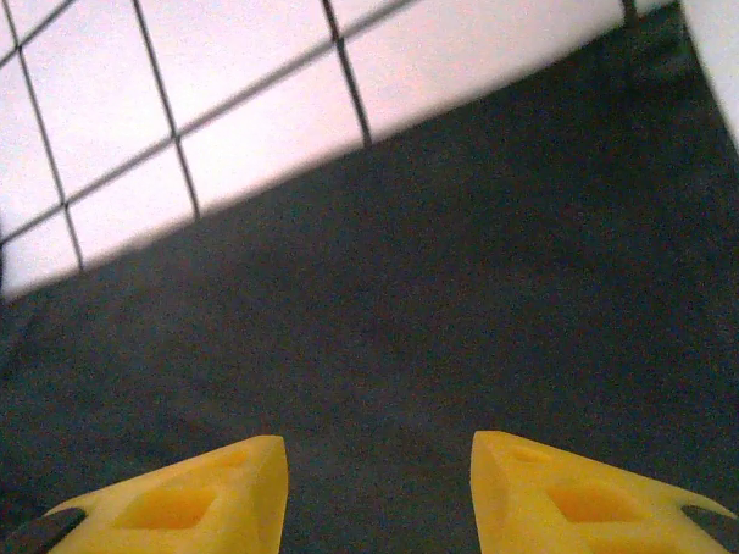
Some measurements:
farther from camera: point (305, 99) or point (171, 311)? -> Point (171, 311)
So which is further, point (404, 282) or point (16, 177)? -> Point (16, 177)
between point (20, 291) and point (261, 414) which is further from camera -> Point (20, 291)
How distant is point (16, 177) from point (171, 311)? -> 0.155 m
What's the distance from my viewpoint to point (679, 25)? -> 0.147 m
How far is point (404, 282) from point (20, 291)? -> 0.273 m
